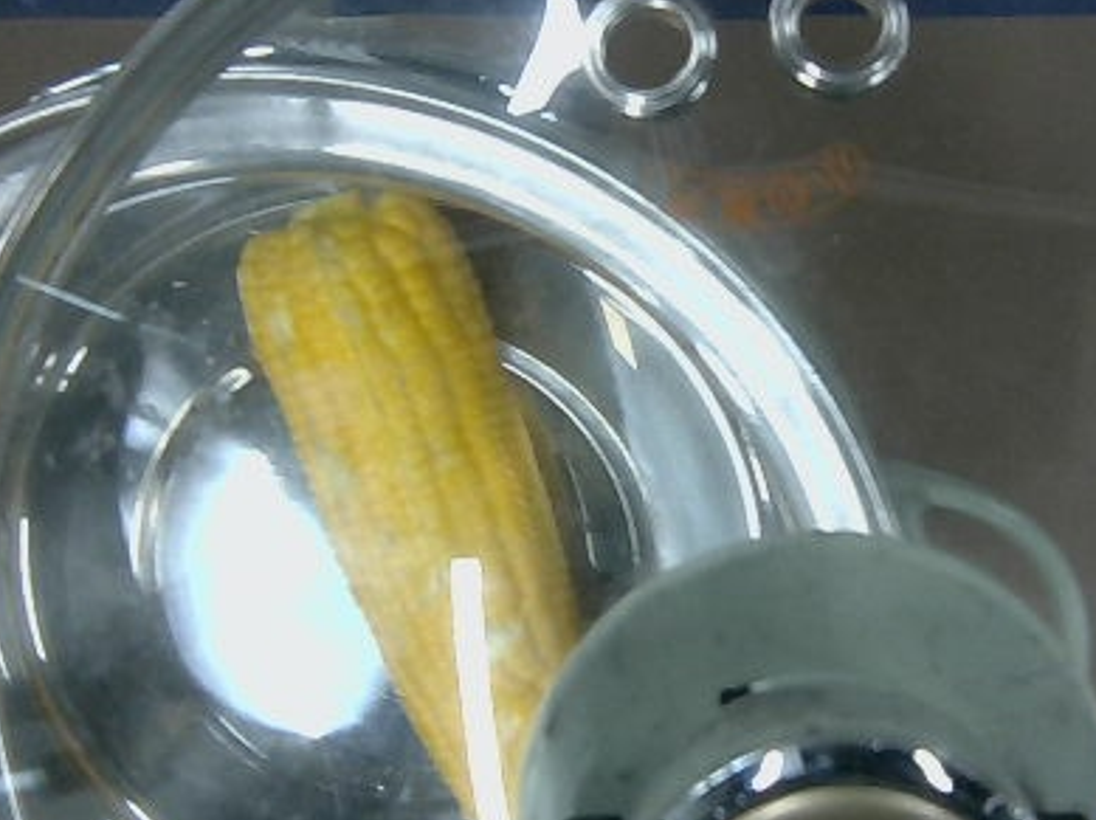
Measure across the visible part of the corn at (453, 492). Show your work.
Actual size: about 4.8 cm
Edge pixels: (332, 541), (534, 461)
Size in the image = sqrt((534 - 332)^2 + (541 - 461)^2) = 217 px
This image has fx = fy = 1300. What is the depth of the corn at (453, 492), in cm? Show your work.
Distance = focal length * actual size / size in the image = 1300 * 4.8 / 217 = 28.8 cm
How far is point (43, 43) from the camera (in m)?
0.35
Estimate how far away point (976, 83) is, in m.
0.36
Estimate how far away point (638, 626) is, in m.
0.15
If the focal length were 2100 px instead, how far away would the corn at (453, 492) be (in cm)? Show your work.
Distance = focal length * actual size / size in the image = 2100 * 4.8 / 217 = 46.5 cm
